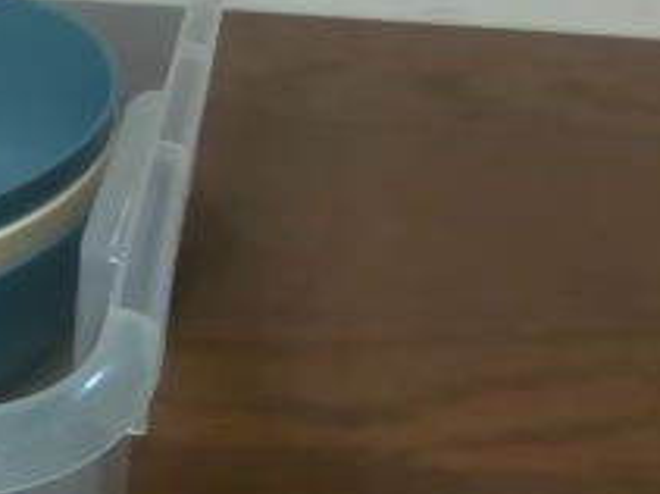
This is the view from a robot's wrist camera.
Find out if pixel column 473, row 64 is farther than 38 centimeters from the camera Yep.
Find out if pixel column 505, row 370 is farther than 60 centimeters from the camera Nope.
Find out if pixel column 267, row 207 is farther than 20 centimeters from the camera Yep.
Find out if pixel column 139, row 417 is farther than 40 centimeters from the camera Nope.
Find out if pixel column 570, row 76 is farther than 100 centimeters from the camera Nope.
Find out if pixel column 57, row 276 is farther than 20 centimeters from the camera Yep.
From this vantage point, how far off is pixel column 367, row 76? About 55.1 centimeters.
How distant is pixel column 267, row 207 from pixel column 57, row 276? About 15.7 centimeters.
